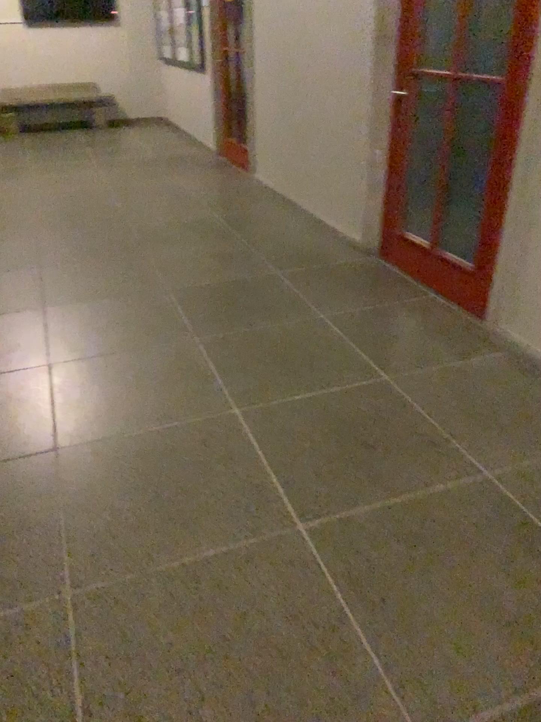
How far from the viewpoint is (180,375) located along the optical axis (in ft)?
8.67

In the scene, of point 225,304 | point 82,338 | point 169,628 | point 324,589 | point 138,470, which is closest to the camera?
point 169,628

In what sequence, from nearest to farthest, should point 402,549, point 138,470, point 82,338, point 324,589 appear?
point 324,589, point 402,549, point 138,470, point 82,338

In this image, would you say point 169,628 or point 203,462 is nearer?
point 169,628

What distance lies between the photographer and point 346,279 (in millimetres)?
3586

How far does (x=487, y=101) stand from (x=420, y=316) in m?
1.05

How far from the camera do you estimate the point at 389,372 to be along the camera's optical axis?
8.62 ft

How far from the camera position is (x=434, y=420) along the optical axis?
91.0 inches

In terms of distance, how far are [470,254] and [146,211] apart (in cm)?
282

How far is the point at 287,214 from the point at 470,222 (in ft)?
6.66

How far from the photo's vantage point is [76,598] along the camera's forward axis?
1.62 meters

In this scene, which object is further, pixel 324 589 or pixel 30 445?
pixel 30 445

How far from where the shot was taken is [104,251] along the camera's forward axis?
13.4ft

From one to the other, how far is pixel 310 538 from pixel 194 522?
1.19ft

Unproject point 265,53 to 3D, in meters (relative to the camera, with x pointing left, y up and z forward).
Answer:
(0.04, 2.46, 4.91)

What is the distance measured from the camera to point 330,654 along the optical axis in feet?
4.80

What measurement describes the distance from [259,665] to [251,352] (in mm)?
1559

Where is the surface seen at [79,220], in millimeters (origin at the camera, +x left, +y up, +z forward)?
(1508, 1053, 4727)

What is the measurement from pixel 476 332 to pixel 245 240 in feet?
6.22

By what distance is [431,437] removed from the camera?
222cm

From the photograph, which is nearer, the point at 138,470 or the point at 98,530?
the point at 98,530

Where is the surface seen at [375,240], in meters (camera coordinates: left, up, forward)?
(-0.69, 0.74, 3.91)

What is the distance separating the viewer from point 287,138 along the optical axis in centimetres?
478
